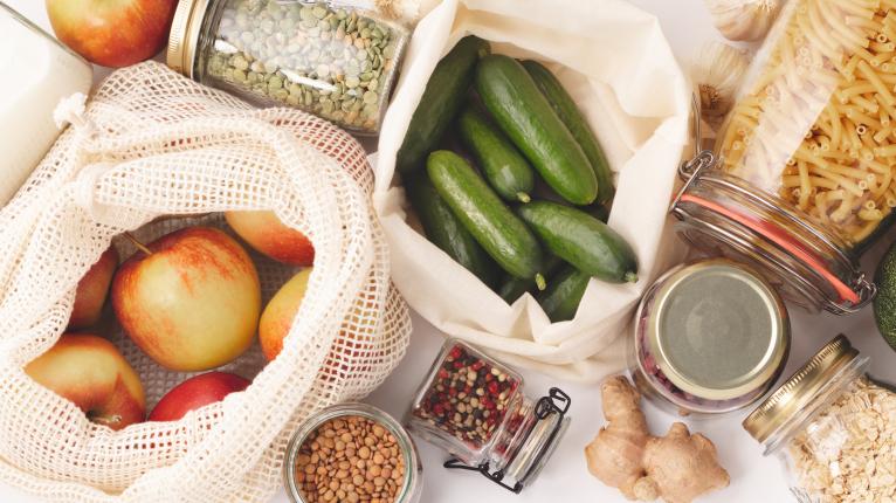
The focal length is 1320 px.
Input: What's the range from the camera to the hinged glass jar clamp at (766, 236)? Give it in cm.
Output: 64.4 cm
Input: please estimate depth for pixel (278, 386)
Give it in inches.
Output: 26.3 in
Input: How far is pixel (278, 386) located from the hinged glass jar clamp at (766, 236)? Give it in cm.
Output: 25.4 cm
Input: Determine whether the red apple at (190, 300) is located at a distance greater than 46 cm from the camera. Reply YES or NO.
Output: YES
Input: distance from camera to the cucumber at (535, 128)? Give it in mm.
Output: 702 mm
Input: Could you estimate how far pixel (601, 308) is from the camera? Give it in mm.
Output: 695 mm
